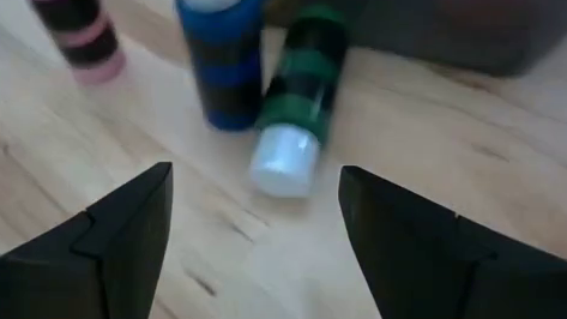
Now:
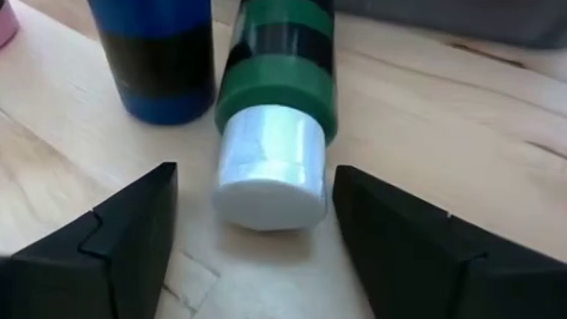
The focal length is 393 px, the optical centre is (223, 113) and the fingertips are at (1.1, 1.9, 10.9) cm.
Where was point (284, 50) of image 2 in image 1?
[303, 92]
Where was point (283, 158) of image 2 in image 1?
[287, 157]
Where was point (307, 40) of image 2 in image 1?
[319, 84]
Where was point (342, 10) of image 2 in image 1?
[357, 45]
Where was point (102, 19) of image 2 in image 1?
[198, 75]
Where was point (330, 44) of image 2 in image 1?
[334, 84]
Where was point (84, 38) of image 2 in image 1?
[171, 66]
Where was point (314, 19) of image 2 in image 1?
[325, 69]
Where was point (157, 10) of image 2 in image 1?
[229, 73]
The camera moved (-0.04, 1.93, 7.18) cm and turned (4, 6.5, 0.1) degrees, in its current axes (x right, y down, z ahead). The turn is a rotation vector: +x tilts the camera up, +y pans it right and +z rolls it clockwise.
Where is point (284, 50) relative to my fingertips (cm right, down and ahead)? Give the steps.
Same point in image 1: (303, 92)
Lens distortion: small
Corrected for the turn = (303, 92) rotated by (-4, -6.5, -0.1) degrees = (257, 120)
Shift in y = 120 - 50 = 70 px
Pixels from centre = 120 - 113 = 7 px
Depth = (focal length * move down - pixels from centre * move ahead) / shift = (393 * 1.93 - 7 * 7.18) / 70 = (758.49 - 50.26) / 70 = 708.23 / 70 = 10.1 cm
Right of the camera = (x - centre x) * depth / focal length = (284 - 223) * 10.1 / 393 = 1.6 cm
Down from the camera = (y - centre y) * depth / focal length = (50 - 113) * 10.1 / 393 = -1.6 cm
From the fingertips = (right, down, depth) - fingertips = (1.6, -1.6, 10.1) - (1.1, 1.9, 10.9) = (0.5, -3.5, -0.8) cm
Between the fingers? no
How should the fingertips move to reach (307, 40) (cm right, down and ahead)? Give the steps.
Same point in image 1: (319, 84)
Lens distortion: small
Corrected for the turn = (319, 84) rotated by (-4, -6.5, -0.1) degrees = (273, 112)
Shift in y = 112 - 40 = 72 px
Pixels from centre = 112 - 113 = -1 px
Depth = (focal length * move down - pixels from centre * move ahead) / shift = (393 * 1.93 - (-1) * 7.18) / 72 = (758.49 - (-7.18)) / 72 = 765.67 / 72 = 10.6 cm
Right of the camera = (x - centre x) * depth / focal length = (307 - 223) * 10.6 / 393 = 2.3 cm
Down from the camera = (y - centre y) * depth / focal length = (40 - 113) * 10.6 / 393 = -2.0 cm
From the fingertips = (right, down, depth) - fingertips = (2.3, -2.0, 10.6) - (1.1, 1.9, 10.9) = (1.2, -3.9, -0.3) cm
Between the fingers? no
